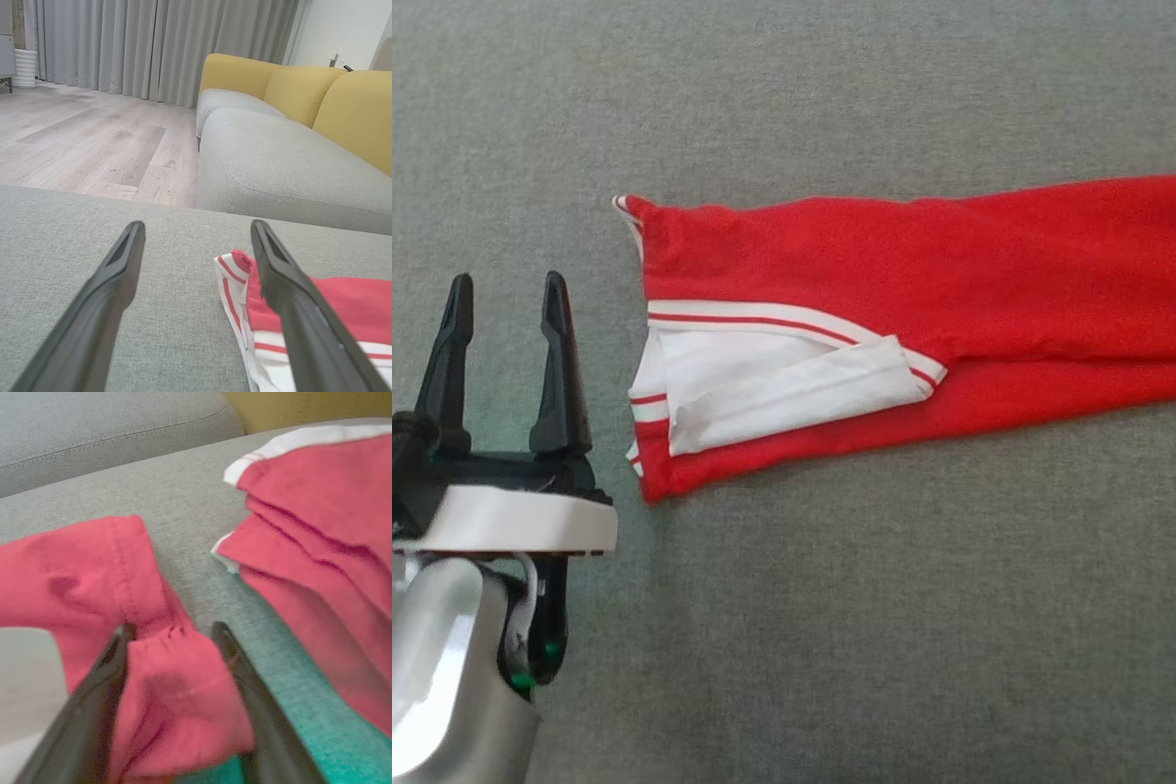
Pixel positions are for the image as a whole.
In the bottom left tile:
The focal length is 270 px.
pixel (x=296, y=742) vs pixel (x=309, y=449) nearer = Pixel (x=296, y=742)
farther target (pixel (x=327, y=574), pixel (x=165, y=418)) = Pixel (x=165, y=418)
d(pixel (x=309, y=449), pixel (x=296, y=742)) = 11.1cm
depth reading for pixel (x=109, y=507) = 16.9cm
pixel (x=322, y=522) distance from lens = 9.0cm
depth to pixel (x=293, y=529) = 9.3cm
